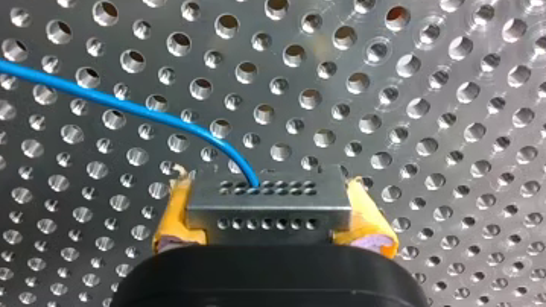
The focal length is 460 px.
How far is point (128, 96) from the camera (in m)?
0.187
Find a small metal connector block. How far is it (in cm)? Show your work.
Position in the image: (288, 212)
Edges: (187, 212), (348, 204)
Size in the image = sqrt((348 - 187)^2 + (212 - 204)^2) = 161 px
True size: about 3.9 cm
Distance from the camera = focal length * true size / size in the image = 460 * 3.9 / 161 = 11.1 cm
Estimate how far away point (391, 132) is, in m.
0.198
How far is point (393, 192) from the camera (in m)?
0.215
